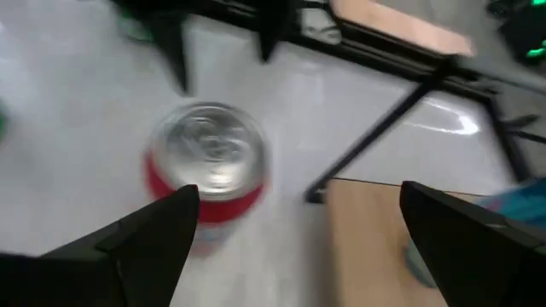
Suppose the planner flips the frame vertically. Which side, left or right, holds the wooden board located at 376,282?
a. left
b. right
b.
Would a gripper nudging the wooden board located at 376,282 straight to the image's closest side edge push it right or left?
a. right
b. left
a.
